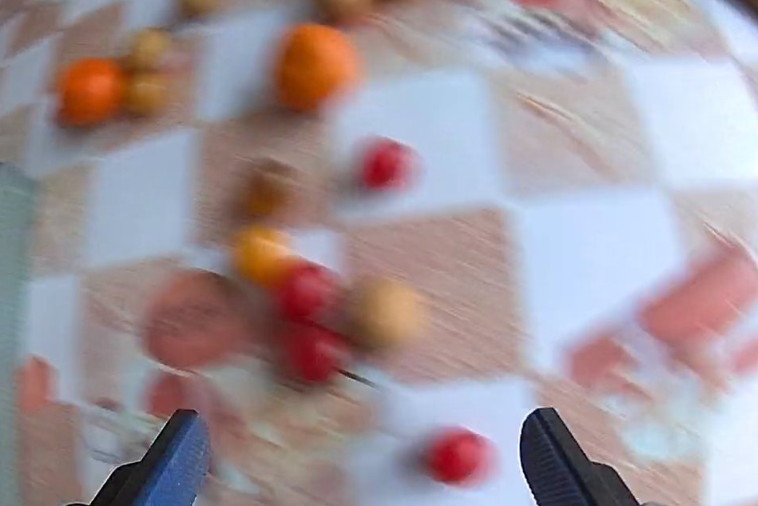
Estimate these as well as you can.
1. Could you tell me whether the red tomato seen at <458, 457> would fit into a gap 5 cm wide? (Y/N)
Y
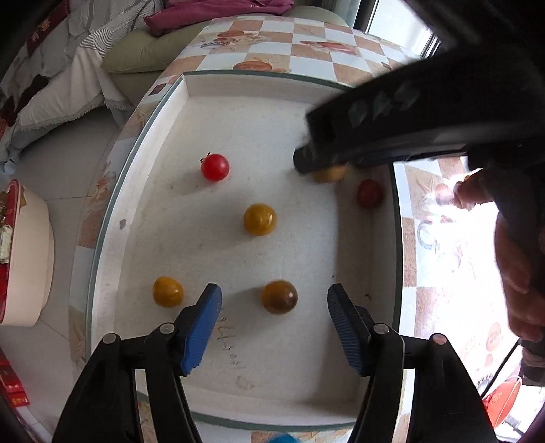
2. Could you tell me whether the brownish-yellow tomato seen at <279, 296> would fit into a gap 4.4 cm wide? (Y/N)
Y
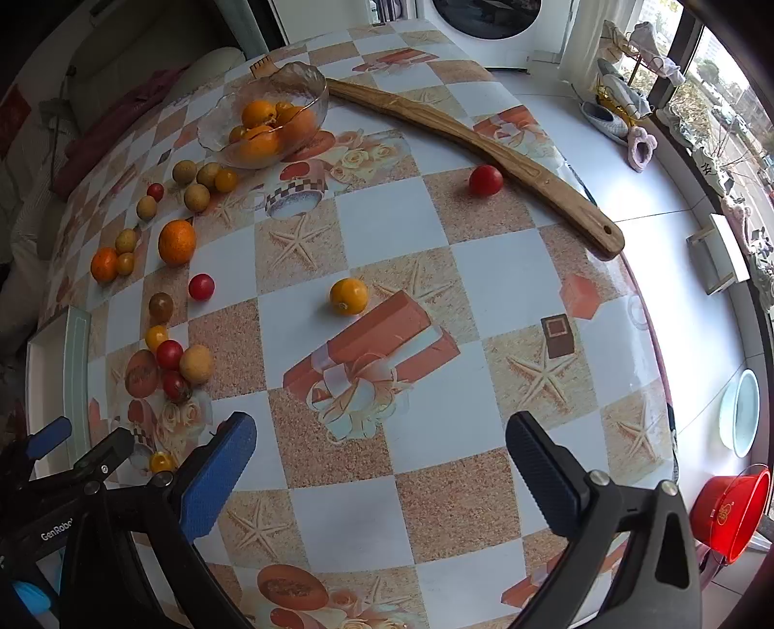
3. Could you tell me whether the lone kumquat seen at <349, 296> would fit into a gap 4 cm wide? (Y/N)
Y
